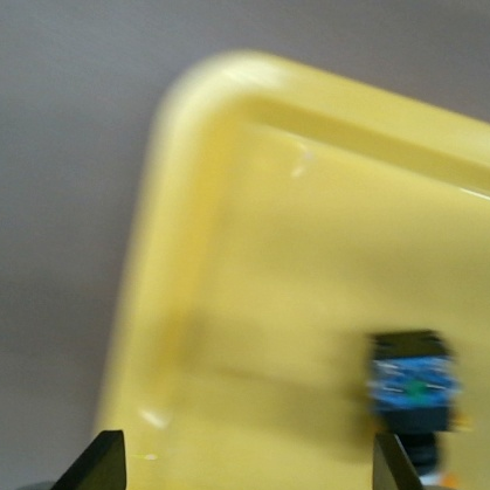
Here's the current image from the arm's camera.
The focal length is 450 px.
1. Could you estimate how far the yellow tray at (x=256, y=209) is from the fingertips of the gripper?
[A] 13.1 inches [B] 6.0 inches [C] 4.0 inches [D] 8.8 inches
C
